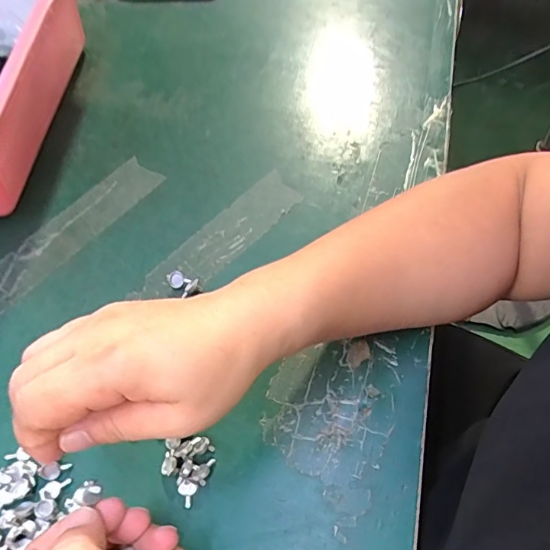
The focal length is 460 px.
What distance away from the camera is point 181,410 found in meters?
0.208

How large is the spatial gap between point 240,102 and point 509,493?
409 mm

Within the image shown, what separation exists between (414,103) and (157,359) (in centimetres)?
35.3

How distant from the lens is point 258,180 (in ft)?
1.346

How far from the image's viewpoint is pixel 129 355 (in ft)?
0.654

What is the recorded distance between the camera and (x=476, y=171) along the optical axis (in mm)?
299

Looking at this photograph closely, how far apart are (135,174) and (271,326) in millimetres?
258

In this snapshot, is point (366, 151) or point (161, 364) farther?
point (366, 151)

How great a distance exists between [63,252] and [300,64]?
0.286 meters

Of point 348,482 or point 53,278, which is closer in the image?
point 348,482

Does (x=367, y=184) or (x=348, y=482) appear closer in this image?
(x=348, y=482)

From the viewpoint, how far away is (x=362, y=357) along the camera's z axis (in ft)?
0.985

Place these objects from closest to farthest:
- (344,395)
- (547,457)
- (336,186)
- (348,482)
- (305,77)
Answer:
(547,457)
(348,482)
(344,395)
(336,186)
(305,77)

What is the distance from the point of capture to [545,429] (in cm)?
19.8

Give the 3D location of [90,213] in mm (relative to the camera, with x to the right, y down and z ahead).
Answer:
(-145, -45, 416)

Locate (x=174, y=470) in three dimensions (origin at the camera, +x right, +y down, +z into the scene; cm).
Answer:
(-5.9, 11.8, 27.4)

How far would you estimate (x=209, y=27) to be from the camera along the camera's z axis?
544 mm

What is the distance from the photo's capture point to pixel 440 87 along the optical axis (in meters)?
0.451

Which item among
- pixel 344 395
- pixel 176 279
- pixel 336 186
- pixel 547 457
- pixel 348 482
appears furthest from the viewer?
pixel 336 186

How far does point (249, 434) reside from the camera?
11.14 inches

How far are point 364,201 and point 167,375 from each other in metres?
0.239

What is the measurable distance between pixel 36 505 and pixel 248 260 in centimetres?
20.8

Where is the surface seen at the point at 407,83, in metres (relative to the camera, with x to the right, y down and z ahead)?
(0.130, -0.179, 0.456)
